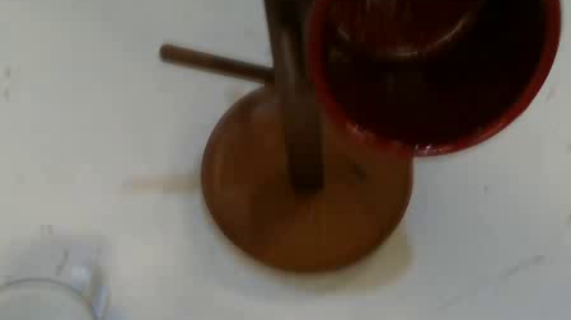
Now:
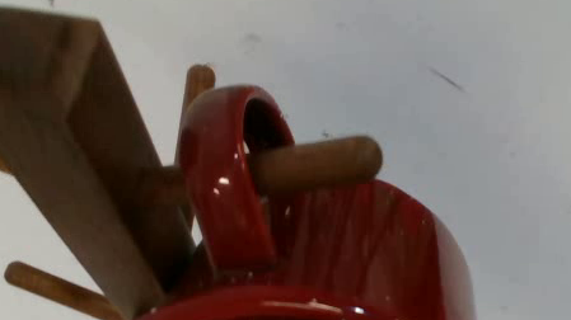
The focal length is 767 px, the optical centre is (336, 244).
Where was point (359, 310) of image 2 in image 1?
out of view
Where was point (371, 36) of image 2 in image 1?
out of view
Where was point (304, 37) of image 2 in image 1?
out of view
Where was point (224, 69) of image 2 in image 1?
out of view
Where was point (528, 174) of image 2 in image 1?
out of view
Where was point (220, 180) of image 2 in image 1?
out of view
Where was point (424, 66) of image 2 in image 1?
out of view
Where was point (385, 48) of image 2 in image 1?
out of view
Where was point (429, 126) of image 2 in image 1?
out of view
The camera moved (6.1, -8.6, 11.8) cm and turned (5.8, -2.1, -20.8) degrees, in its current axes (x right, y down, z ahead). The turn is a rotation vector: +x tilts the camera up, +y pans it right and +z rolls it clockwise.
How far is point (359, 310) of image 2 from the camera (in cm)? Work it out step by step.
Match in image 1: out of view, so can't triangulate
Estimated depth ≈ 12.5 cm
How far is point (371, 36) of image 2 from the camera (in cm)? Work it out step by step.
Match in image 1: out of view, so can't triangulate
Estimated depth ≈ 56.1 cm
